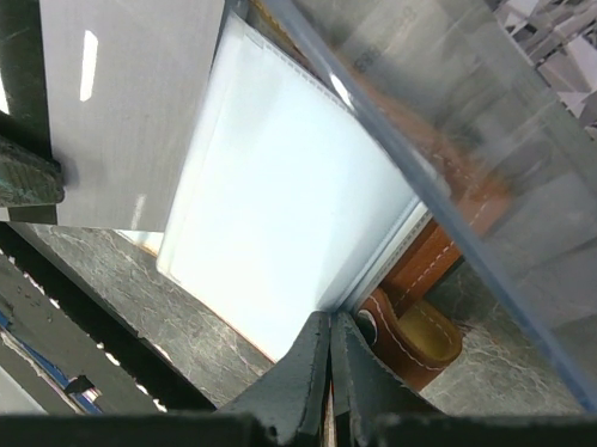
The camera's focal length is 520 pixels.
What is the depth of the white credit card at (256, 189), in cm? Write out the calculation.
Physical span: about 6.0 cm
Endpoints: (194, 140), (367, 278)
Apparent span = sqrt((367 - 194)^2 + (278 - 140)^2) = 221 px
Distance from the camera = focal length * physical span / apparent span = 520 * 6.0 / 221 = 14.1 cm
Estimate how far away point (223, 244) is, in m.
0.158
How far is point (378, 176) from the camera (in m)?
0.119
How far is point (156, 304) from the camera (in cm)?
20.9
